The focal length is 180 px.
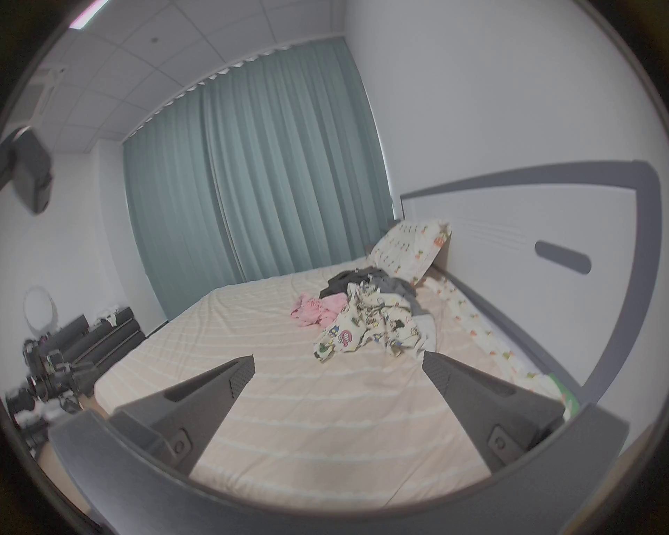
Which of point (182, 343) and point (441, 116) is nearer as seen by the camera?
point (441, 116)

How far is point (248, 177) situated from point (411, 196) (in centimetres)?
148.9

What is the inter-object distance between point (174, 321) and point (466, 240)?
75.21 inches

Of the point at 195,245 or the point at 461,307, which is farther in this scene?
the point at 195,245

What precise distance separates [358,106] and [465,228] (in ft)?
5.423

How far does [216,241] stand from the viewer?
1.721m

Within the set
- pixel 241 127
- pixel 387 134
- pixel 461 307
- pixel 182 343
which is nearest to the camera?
pixel 461 307

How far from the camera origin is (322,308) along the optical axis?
0.726 m

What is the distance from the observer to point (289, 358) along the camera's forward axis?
567 millimetres

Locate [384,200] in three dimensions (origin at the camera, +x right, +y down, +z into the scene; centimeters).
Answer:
(49.7, -66.8, 168.0)

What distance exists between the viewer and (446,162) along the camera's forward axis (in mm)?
619

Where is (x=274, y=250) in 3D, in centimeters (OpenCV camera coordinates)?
(-60.5, -18.0, 178.2)

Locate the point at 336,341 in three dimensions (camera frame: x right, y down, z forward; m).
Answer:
(0.010, 0.235, 0.555)

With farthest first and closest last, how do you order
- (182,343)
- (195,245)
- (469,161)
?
(195,245) → (182,343) → (469,161)

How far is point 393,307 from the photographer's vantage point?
607 millimetres

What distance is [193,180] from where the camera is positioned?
153.4 cm

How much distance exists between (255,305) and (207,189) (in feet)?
4.704

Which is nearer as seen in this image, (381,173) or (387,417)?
(387,417)

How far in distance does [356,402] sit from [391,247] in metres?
0.929

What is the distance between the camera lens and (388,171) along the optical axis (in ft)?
4.996

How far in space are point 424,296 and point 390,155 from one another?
4.007 ft

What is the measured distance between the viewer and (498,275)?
1.489 ft

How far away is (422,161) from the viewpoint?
0.832 meters
